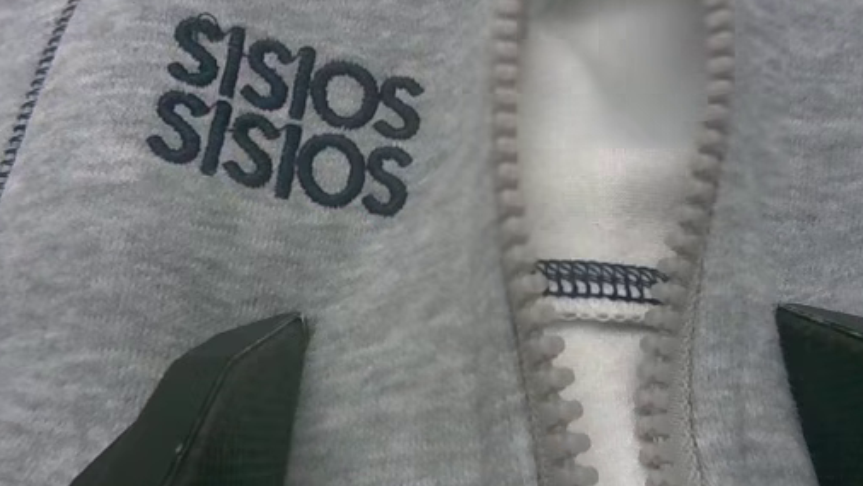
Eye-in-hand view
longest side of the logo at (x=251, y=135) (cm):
3.7
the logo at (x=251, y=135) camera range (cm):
10.3
